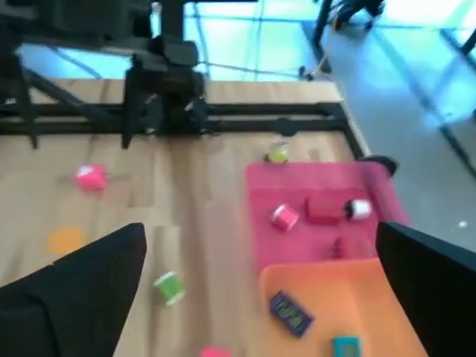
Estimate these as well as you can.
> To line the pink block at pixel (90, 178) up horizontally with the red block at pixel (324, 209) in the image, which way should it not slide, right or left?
left
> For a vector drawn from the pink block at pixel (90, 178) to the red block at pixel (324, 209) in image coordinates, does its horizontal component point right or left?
right
